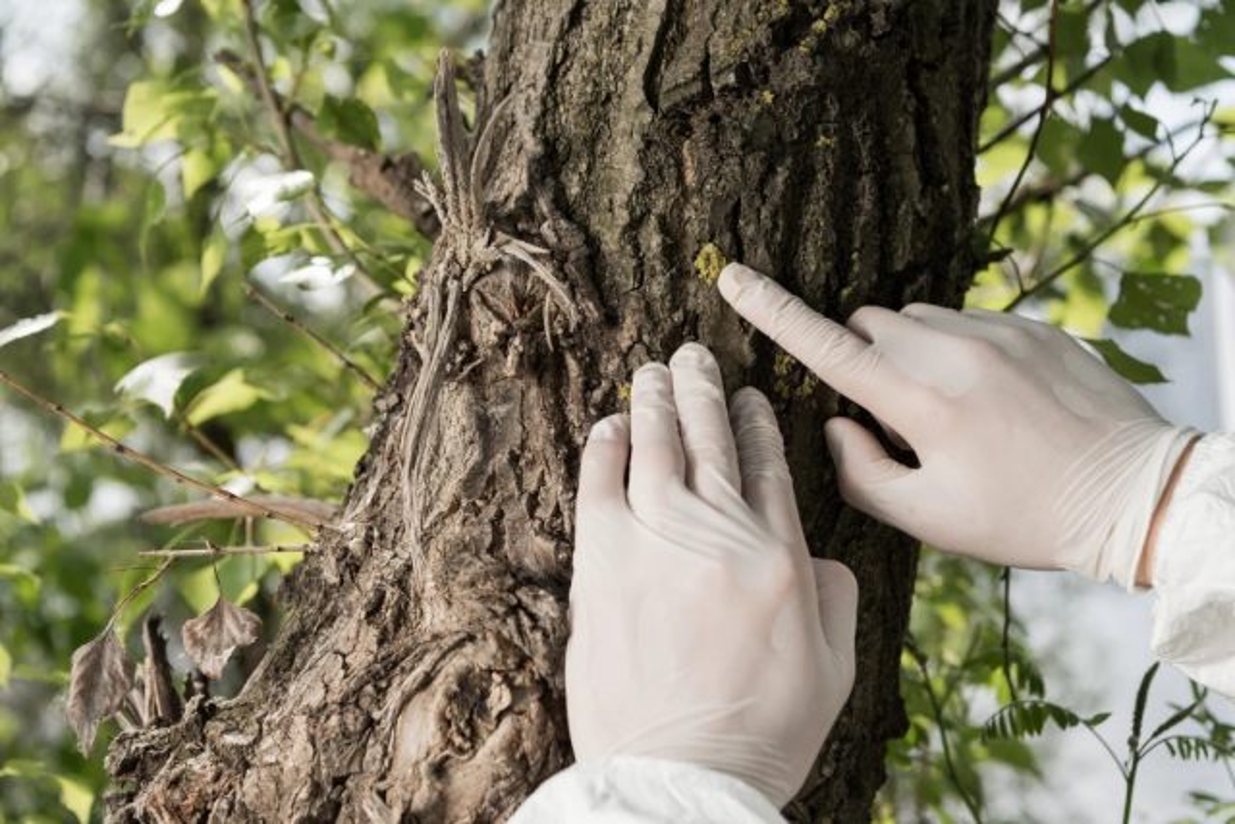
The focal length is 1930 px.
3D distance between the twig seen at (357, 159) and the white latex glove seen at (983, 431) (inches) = 16.1
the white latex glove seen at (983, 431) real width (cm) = 10.1
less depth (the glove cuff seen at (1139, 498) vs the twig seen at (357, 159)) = glove cuff
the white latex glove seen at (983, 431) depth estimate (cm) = 80.0
